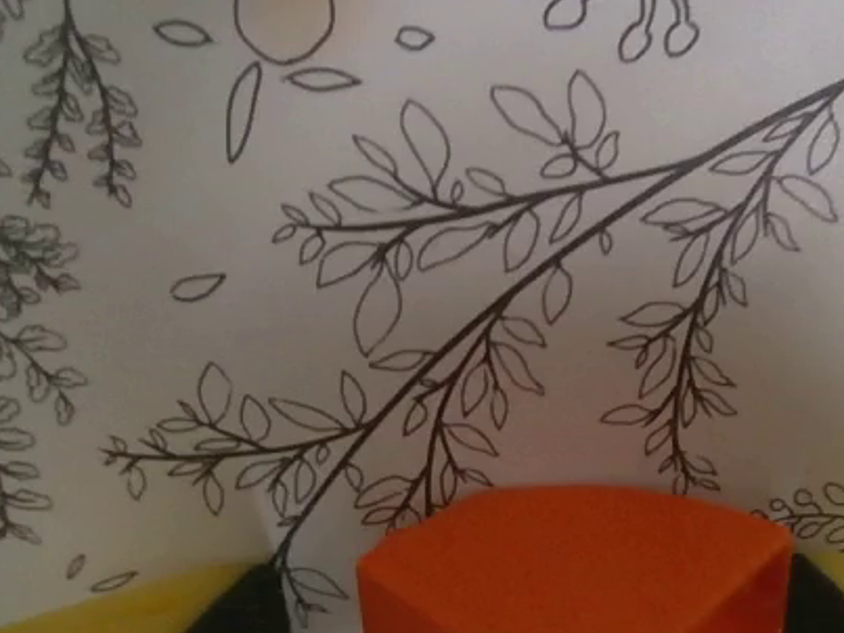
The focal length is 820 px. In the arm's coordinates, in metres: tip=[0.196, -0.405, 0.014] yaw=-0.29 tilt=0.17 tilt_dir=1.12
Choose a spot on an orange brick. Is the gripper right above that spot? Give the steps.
Orange brick: pixel (566, 629)
Where the gripper would land: (525, 593)
Error right in the image ≈ 0.003 m
Error up in the image ≈ 0.011 m (measured parallel to the ground, though from here the point appears below the landing spot)
Image right, in the arm's axes = (cos(yaw), sin(yaw)) = (cos(-0.29), sin(-0.29)) = (0.958, -0.286)
Image up, in the arm's axes = (-sin(yaw), cos(yaw)) = (0.286, 0.958)
Move = error right × image right + error up × image up = 0.003 × (0.958, -0.286) + 0.011 × (0.286, 0.958) = (0.006, 0.010) m
Target = tip + move = (0.196, -0.405) + (0.006, 0.010) = (0.202, -0.395) m
Length of the move = √(0.006² + 0.010²) = 0.012 m
Lined up (within 0.02 m)? 0.012 < 0.02, so yes
